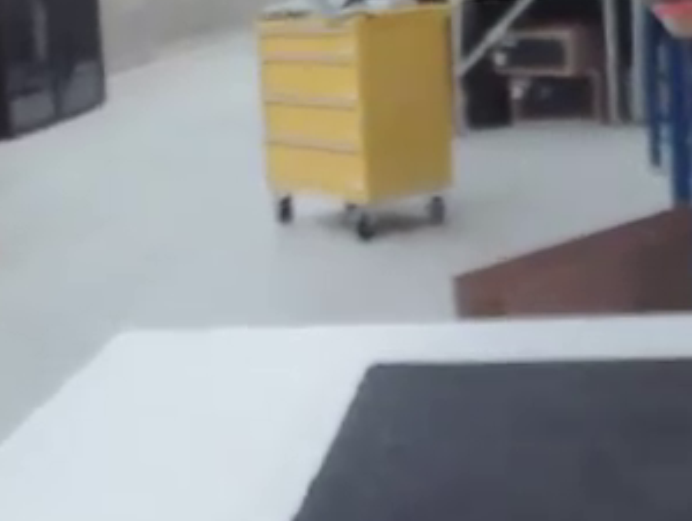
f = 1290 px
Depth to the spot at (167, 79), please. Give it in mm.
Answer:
8349 millimeters
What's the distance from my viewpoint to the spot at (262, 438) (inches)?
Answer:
34.5 inches
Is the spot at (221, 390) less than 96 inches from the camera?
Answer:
Yep
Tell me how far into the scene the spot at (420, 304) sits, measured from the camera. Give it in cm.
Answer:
364.5 centimeters
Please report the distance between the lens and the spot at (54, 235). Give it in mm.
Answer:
4933 millimeters
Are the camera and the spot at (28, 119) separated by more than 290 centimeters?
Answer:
Yep
